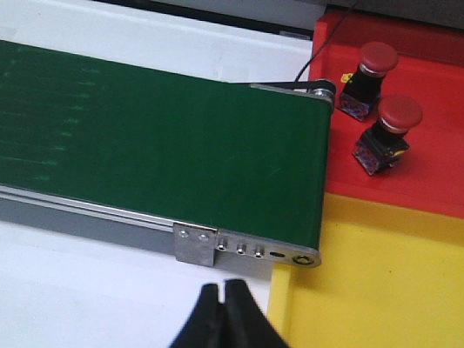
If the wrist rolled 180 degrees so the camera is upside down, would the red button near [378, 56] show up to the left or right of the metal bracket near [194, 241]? left
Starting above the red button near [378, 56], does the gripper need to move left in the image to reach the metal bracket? yes
